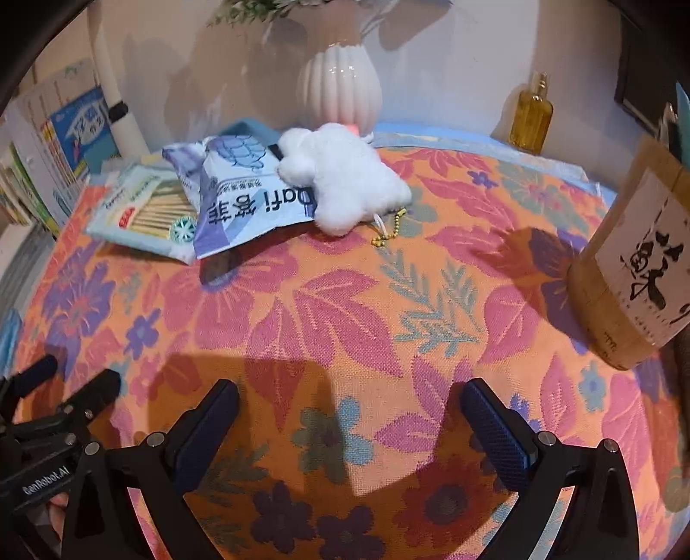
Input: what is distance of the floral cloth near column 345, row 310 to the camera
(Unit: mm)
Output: around 135mm
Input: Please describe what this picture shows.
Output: A gripper with open jaws faces a table covered with an orange floral cloth, on which there are two packages, a fluffy white plush item with a beaded chain, a ribbed vase and a brown container, with books to the left and a yellow glass bottle near the wall.
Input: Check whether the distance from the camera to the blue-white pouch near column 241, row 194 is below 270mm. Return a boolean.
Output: true
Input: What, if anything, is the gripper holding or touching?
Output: Nothing; its jaws are empty.
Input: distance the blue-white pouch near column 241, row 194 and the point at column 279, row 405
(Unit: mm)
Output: around 114mm
